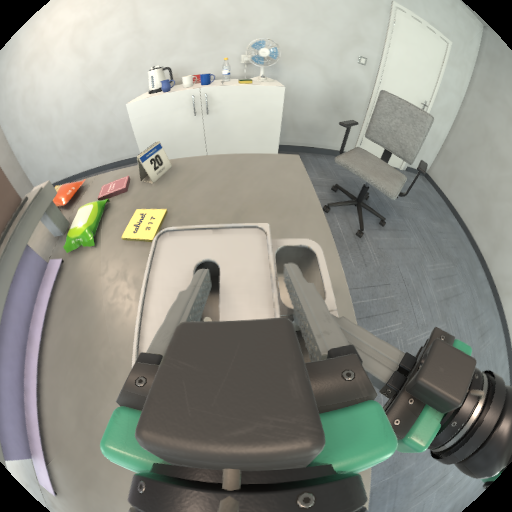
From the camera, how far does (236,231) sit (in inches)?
7.85

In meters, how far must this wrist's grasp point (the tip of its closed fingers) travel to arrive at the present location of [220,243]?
0.045

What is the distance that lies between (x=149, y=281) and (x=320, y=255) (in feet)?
0.595

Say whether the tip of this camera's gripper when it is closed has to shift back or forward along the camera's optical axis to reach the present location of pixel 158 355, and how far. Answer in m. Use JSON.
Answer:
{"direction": "back", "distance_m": 0.098}

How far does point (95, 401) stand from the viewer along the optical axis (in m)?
0.165

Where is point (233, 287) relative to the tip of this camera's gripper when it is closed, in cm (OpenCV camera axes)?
(-1.1, 1.0, -0.1)

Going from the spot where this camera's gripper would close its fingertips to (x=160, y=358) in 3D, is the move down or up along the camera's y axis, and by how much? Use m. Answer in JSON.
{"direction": "down", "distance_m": 0.027}

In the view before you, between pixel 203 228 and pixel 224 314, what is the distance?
9.2cm

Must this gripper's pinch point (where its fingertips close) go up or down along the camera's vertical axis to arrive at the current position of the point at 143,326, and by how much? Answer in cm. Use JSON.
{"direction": "down", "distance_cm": 4.4}

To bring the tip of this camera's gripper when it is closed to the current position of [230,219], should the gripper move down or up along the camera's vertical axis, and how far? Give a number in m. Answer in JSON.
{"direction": "up", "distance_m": 0.083}

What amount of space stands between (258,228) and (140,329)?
0.149 metres

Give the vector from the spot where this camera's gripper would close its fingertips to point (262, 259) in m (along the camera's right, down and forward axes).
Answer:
(0.014, -0.013, 0.015)

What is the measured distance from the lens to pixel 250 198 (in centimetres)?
38.6

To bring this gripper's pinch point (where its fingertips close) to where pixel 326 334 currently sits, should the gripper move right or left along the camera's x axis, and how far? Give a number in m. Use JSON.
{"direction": "right", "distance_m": 0.040}

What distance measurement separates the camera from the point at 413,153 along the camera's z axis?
94.2cm

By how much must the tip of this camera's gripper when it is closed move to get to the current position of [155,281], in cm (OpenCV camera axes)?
(-8.5, 0.7, -0.2)

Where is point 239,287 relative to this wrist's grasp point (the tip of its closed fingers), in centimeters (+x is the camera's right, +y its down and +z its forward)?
(-0.6, 1.0, -0.1)

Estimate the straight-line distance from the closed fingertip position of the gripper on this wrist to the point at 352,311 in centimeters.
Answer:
19.4

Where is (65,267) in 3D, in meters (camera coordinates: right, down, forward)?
(-0.405, 0.024, 0.281)

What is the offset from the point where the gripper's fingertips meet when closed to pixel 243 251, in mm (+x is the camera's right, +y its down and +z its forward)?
(-4, -21, 19)
